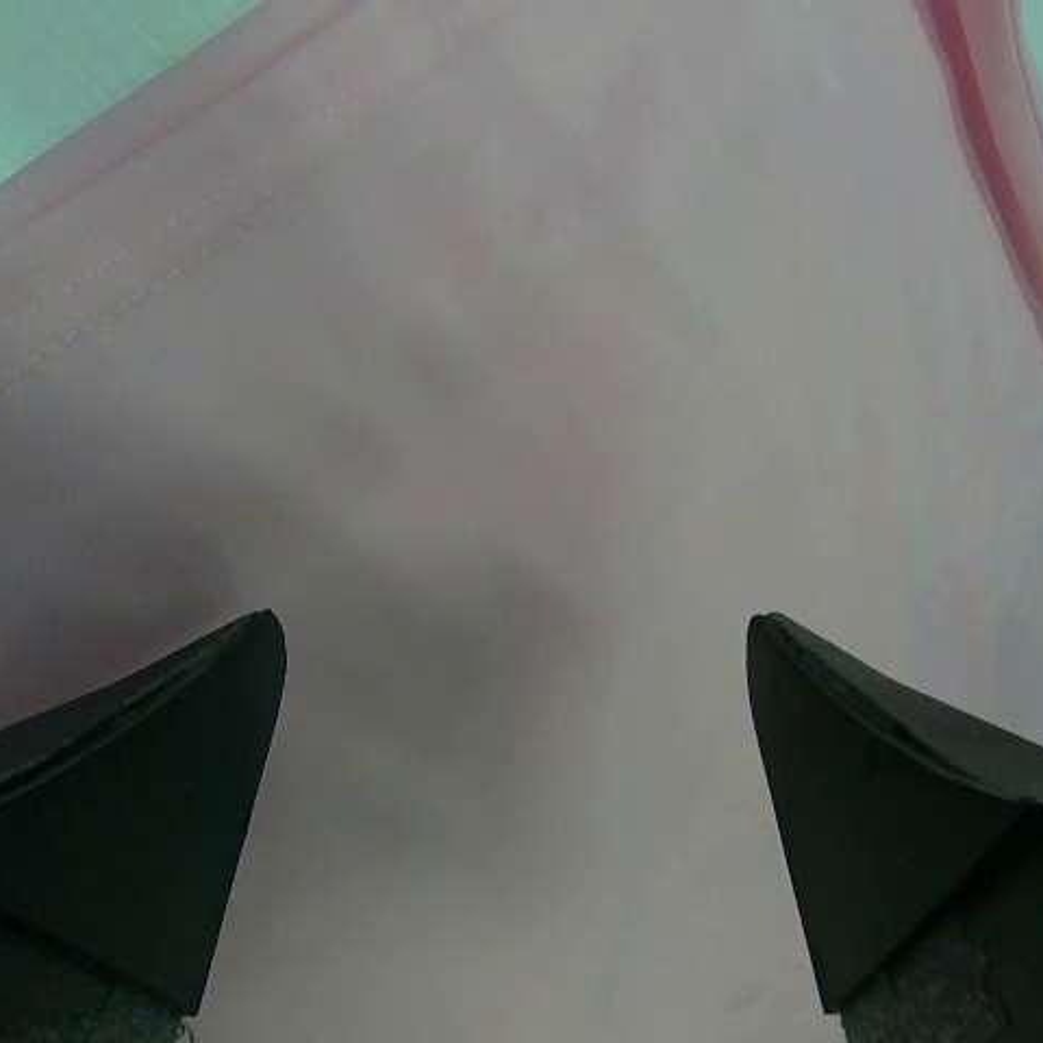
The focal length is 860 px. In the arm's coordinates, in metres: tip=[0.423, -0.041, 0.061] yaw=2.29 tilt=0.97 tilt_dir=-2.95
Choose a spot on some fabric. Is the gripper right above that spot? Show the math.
Fabric: at (513, 342)
Where the gripper would land: (403, 594)
Gap right in the picture ≈ 0.026 m
Gap up in the picture ≈ 0.056 m
Picture right, in the arm's axes = (cos(yaw), sin(yaw)) = (cos(2.29), sin(2.29)) = (-0.659, 0.752)
Picture up, in the arm's axes = (-sin(yaw), cos(yaw)) = (-0.752, -0.659)
Move = gap right · picture right + gap up · picture up = 0.026 · (-0.659, 0.752) + 0.056 · (-0.752, -0.659) = (-0.059, -0.017) m
Goal = tip + move = (0.423, -0.041) + (-0.059, -0.017) = (0.364, -0.058) m
Distance to move = √((-0.059)² + (-0.017)²) = 0.061 m
Lined up (within 0.02 m)? 0.061 ≥ 0.02, so no
